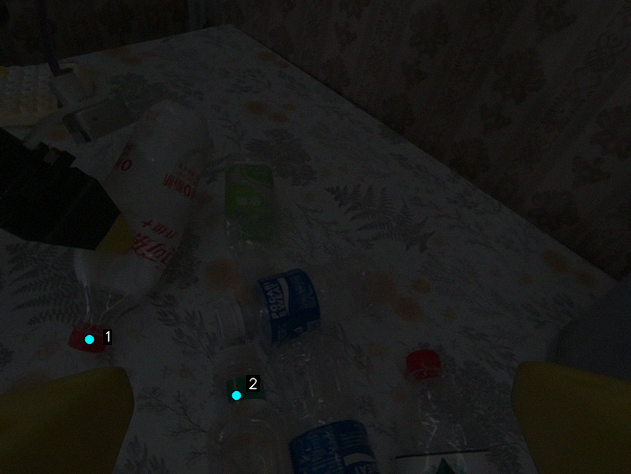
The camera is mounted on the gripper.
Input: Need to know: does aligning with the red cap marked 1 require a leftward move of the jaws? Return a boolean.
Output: true
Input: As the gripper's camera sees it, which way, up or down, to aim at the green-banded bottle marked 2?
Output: down
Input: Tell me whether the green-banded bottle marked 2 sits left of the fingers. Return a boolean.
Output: true
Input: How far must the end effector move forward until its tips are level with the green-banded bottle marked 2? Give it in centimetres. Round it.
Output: approx. 15 centimetres
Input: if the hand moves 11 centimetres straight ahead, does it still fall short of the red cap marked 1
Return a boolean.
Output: true
